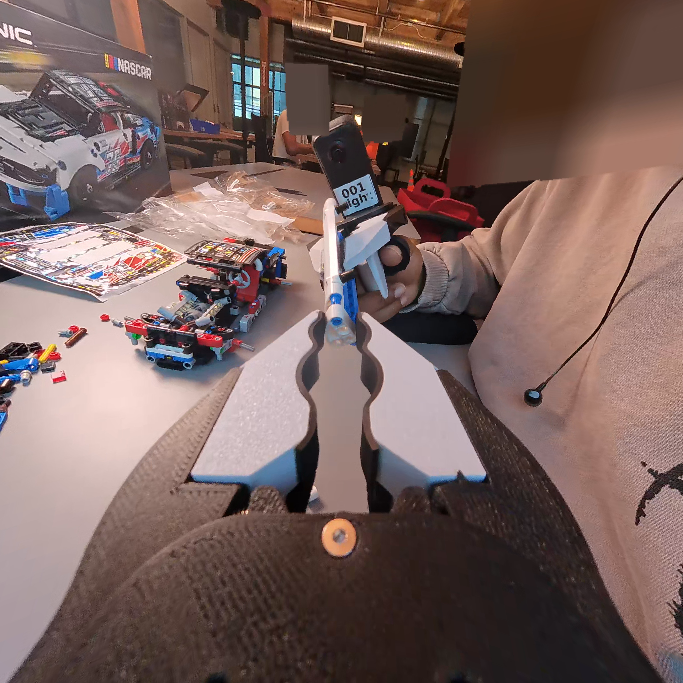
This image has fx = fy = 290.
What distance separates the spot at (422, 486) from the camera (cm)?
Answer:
6.3 centimetres
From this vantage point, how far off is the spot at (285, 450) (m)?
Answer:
0.069 metres
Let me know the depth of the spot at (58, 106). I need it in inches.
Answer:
16.2 inches
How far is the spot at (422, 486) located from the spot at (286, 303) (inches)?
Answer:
13.8 inches
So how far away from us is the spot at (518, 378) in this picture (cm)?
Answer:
25.3 centimetres
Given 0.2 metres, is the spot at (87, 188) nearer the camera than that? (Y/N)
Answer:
N
